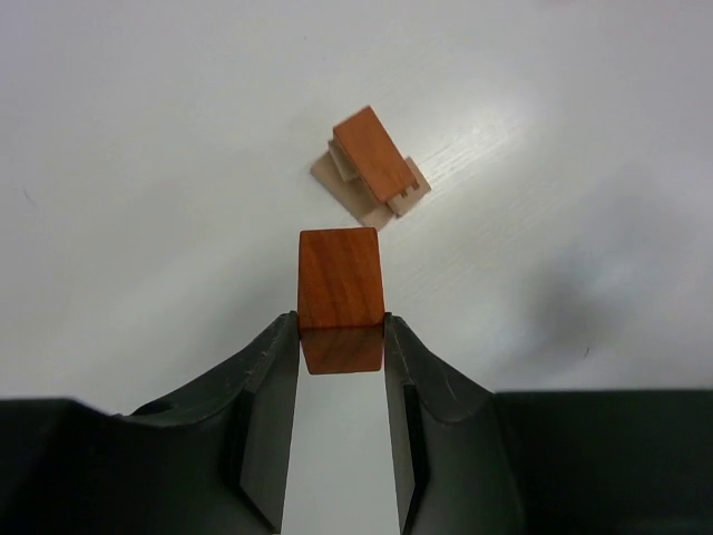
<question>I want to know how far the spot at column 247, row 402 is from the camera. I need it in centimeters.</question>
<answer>8.2 cm.</answer>
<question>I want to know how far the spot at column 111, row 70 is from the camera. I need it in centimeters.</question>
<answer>34.7 cm.</answer>
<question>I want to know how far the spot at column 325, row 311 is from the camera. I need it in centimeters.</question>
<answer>14.6 cm.</answer>
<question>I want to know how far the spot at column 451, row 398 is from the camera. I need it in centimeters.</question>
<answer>7.6 cm.</answer>
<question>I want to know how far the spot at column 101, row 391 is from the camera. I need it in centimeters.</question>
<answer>36.4 cm.</answer>
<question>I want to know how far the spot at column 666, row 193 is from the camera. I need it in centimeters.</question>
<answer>37.5 cm.</answer>
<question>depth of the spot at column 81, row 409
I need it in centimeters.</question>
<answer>4.0 cm.</answer>
